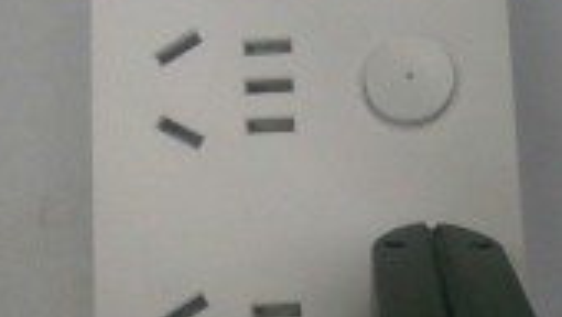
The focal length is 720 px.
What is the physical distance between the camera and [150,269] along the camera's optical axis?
11.3cm

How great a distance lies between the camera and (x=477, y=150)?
11.1cm

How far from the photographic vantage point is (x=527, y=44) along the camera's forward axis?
146 millimetres

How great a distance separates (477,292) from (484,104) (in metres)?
0.043

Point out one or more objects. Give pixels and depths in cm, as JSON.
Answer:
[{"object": "power strip", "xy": [305, 143], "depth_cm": 11.4}]

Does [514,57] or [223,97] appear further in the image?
[514,57]

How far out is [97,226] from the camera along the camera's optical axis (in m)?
0.115

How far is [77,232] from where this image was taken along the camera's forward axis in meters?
0.146

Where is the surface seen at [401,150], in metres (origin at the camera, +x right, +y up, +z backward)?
(0.019, 0.001, -0.112)

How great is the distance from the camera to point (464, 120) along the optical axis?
0.112 metres

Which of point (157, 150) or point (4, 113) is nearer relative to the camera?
point (157, 150)

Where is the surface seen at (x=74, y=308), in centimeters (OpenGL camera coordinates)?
(-4.0, -3.0, -14.3)

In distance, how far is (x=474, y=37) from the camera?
0.115 m

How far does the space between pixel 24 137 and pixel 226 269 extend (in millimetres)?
62

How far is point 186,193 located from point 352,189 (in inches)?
1.02

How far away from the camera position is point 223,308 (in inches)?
4.34

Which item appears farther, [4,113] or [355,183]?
[4,113]

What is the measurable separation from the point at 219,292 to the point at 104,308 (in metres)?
0.018
